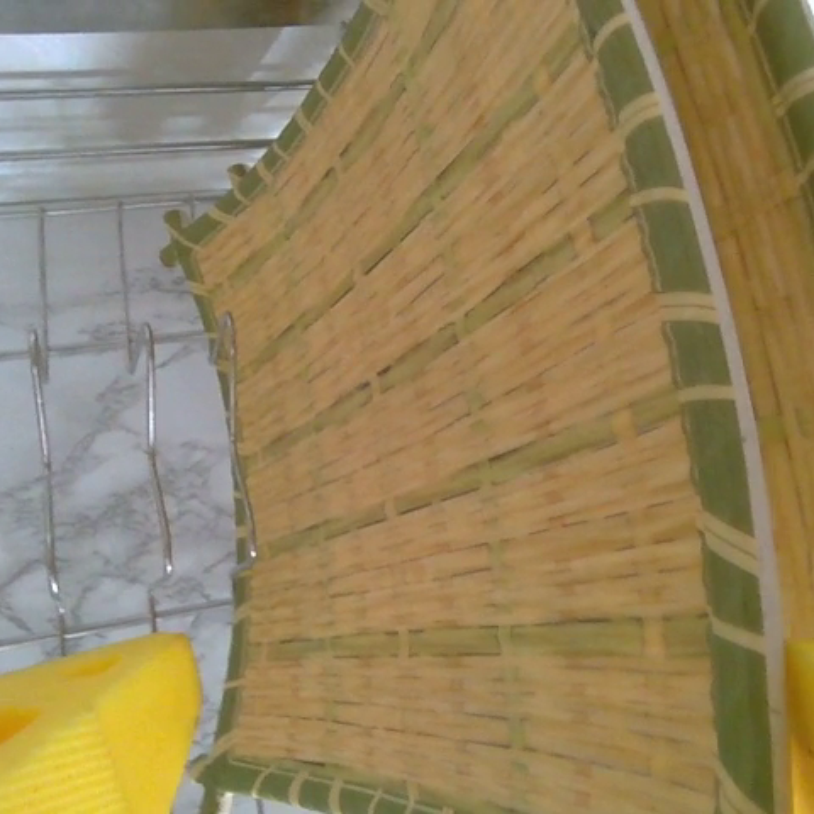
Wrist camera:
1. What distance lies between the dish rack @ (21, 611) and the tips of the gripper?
Distance is 251mm.
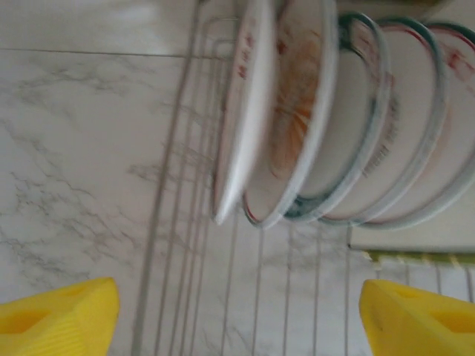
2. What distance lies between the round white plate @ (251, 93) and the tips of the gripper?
Distance is 110mm.
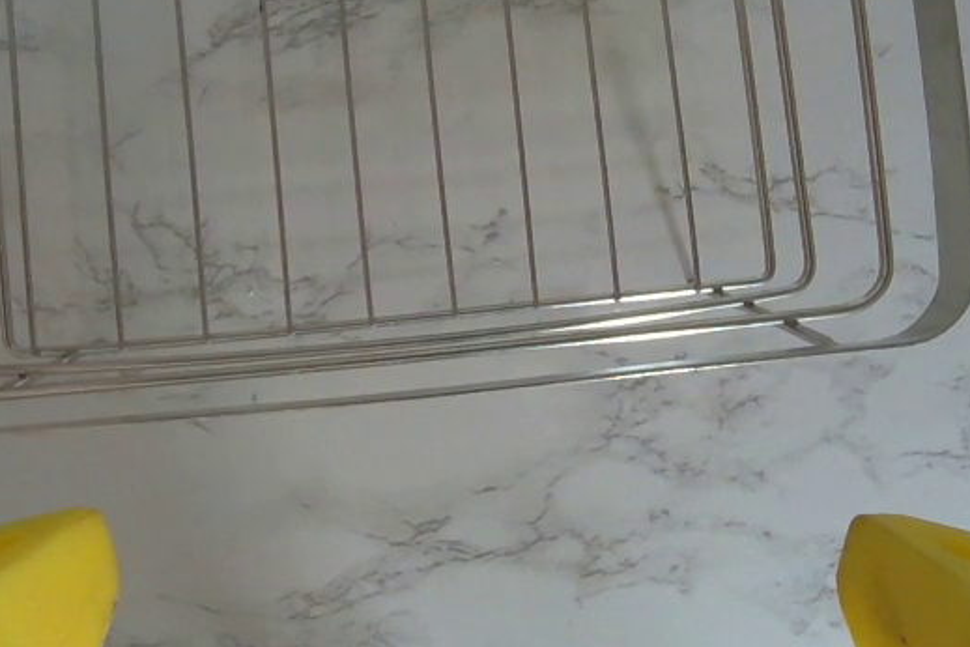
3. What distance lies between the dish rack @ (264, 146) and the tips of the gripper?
Distance is 232mm.
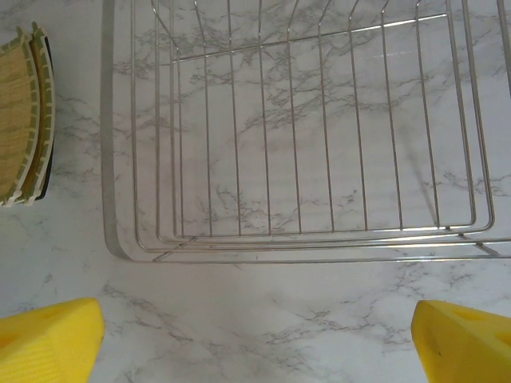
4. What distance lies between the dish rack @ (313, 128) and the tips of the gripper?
Distance is 266mm.
